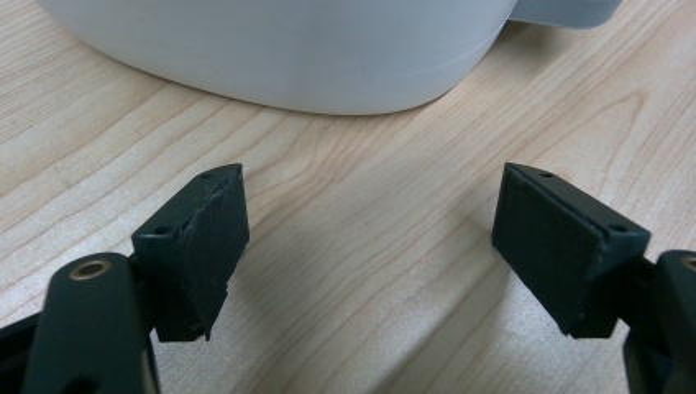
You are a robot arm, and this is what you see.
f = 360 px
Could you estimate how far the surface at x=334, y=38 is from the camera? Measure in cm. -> 9.1
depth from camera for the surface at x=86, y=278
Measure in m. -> 0.060
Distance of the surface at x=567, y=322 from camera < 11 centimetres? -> yes
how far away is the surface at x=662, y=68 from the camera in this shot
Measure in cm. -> 13.6
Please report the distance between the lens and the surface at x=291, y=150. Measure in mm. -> 117
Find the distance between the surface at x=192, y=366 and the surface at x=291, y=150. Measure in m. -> 0.068
